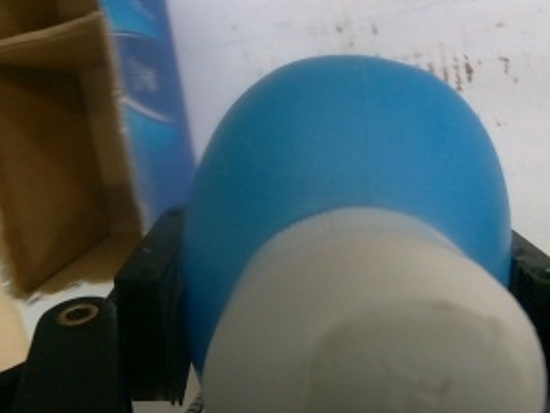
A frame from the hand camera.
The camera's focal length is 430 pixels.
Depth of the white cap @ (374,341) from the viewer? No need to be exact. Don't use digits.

two inches

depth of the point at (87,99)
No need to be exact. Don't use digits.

sixteen inches

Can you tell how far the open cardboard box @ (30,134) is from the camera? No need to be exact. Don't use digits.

twelve inches

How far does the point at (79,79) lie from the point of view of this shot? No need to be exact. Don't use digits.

fifteen inches

